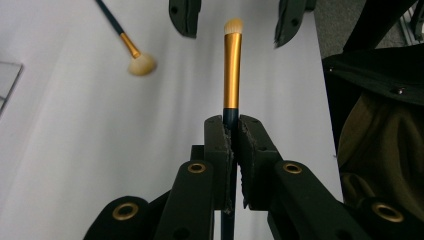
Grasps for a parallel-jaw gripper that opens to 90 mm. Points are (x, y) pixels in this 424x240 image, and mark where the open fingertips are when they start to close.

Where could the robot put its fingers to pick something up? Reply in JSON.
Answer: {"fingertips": [[104, 52], [148, 31]]}

